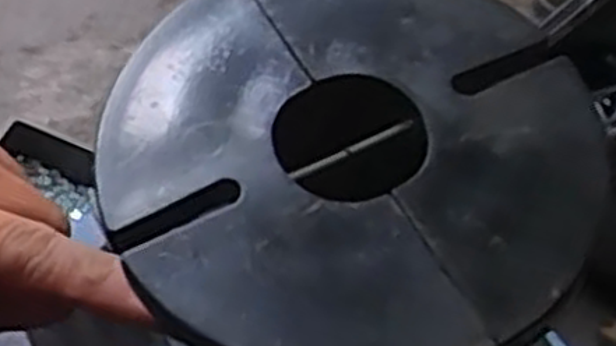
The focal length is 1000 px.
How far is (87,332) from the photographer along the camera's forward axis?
1.364 feet

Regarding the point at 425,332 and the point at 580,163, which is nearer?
the point at 425,332

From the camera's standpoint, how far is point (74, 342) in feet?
1.365

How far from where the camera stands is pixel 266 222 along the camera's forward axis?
221 mm

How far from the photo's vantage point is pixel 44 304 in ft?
0.928

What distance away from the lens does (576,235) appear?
22.1 centimetres

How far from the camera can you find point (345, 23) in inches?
10.00

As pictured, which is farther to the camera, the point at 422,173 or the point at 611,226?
the point at 611,226

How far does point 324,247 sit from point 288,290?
0.042ft

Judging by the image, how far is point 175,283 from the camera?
0.699ft

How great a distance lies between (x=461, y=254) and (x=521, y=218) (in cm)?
1.7

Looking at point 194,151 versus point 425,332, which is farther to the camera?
point 194,151

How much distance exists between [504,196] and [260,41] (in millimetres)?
72

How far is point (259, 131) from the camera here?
236mm

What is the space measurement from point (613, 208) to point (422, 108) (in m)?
0.626

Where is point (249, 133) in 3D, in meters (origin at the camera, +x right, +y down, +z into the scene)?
(-0.014, -0.009, 0.235)

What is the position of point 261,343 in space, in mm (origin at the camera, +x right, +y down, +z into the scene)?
(-10, 35, 206)

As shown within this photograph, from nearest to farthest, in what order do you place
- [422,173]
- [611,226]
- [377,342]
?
1. [377,342]
2. [422,173]
3. [611,226]

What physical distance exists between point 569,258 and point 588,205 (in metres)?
0.015

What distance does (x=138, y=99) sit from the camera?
9.43 inches

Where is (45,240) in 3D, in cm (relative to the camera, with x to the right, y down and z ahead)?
(-7.2, 1.9, 27.3)

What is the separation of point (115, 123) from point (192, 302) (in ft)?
0.169

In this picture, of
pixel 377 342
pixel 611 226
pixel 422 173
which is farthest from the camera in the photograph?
pixel 611 226
